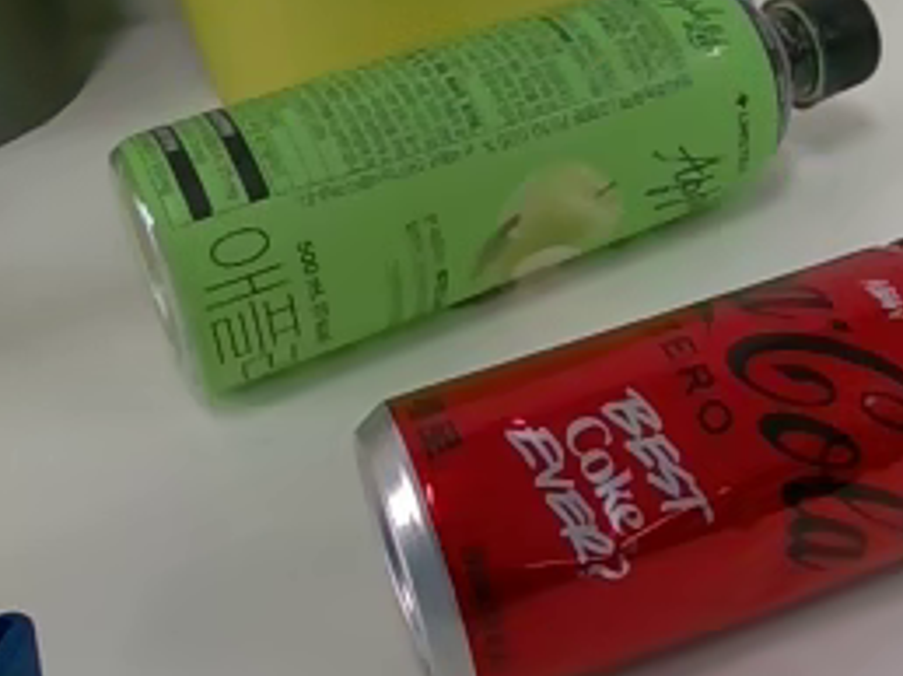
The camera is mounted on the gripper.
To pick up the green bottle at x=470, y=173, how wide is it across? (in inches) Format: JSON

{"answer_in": 2.4}

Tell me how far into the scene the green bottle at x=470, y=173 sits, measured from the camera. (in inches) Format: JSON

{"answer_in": 12.6}

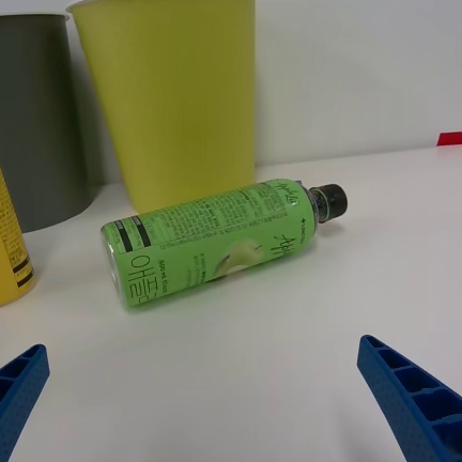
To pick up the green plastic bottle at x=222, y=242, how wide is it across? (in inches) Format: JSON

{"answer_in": 2.4}

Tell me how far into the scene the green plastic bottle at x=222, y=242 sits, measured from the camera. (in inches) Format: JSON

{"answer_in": 12.0}

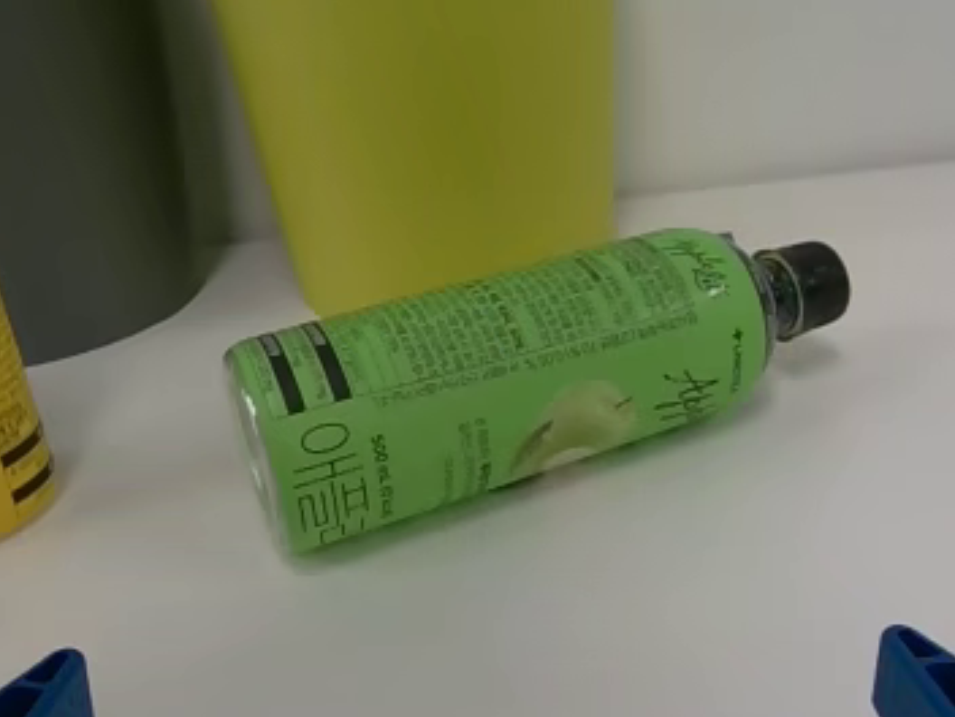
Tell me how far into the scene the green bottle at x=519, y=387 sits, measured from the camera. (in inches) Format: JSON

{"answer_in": 12.0}

